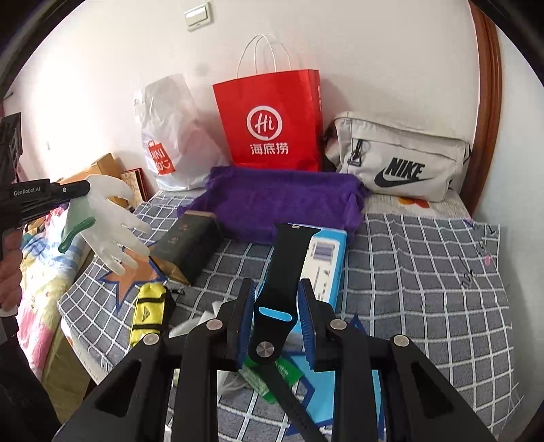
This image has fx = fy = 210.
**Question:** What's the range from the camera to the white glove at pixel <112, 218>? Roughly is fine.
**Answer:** around 205 mm

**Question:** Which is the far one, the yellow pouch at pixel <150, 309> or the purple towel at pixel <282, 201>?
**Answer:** the purple towel

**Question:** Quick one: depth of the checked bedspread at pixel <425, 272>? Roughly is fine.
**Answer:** around 276 mm

